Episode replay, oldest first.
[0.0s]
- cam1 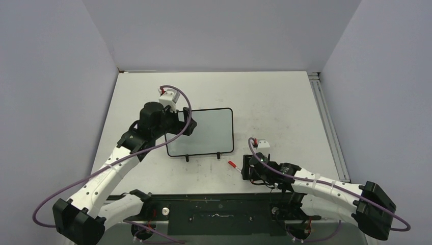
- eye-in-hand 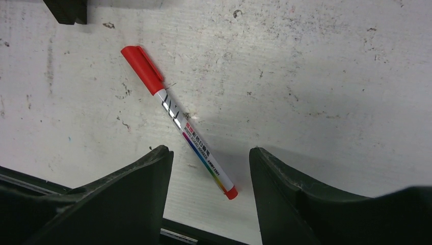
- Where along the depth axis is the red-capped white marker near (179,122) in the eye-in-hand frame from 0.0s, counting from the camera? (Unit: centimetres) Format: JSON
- {"estimate_cm": 17.1}
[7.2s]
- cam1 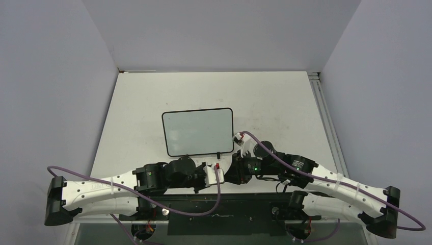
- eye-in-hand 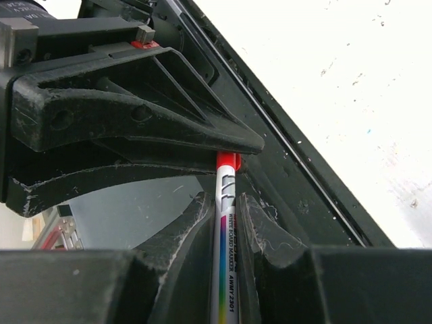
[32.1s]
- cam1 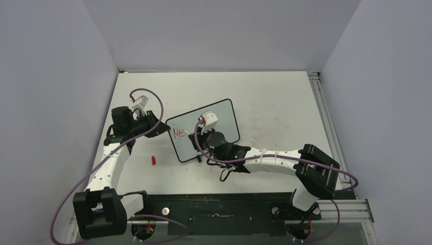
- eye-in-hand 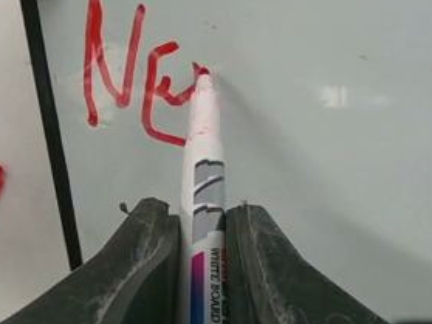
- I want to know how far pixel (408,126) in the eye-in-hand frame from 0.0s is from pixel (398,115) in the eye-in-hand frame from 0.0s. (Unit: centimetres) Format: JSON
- {"estimate_cm": 1.0}
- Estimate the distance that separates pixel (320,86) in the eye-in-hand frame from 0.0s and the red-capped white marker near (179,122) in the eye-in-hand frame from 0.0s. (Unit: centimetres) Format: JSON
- {"estimate_cm": 10.4}
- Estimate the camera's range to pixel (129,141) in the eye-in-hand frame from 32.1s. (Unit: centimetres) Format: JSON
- {"estimate_cm": 21.9}
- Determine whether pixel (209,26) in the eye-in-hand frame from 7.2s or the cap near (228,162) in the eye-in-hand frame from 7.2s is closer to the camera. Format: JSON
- {"estimate": "cap near (228,162) in the eye-in-hand frame from 7.2s"}
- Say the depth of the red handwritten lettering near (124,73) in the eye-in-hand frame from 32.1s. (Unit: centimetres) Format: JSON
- {"estimate_cm": 20.7}
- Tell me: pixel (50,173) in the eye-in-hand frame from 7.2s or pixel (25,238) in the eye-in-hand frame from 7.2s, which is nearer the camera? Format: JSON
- {"estimate": "pixel (50,173) in the eye-in-hand frame from 7.2s"}
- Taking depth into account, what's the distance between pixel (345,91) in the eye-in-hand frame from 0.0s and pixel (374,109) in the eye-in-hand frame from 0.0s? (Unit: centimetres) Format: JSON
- {"estimate_cm": 2.2}
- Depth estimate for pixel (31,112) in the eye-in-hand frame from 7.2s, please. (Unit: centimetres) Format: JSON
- {"estimate_cm": 9.3}
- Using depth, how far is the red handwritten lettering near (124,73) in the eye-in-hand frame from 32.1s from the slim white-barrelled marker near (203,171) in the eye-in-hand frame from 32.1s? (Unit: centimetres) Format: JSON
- {"estimate_cm": 6.8}
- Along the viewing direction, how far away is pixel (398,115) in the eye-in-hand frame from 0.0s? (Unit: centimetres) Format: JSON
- {"estimate_cm": 14.2}
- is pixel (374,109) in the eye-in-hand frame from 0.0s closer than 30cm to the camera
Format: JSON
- {"estimate": true}
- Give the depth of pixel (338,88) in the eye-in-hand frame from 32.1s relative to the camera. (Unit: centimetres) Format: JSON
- {"estimate_cm": 18.3}
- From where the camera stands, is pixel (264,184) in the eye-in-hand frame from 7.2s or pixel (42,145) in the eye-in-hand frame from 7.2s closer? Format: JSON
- {"estimate": "pixel (42,145) in the eye-in-hand frame from 7.2s"}
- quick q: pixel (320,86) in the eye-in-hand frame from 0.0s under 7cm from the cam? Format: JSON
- {"estimate": false}
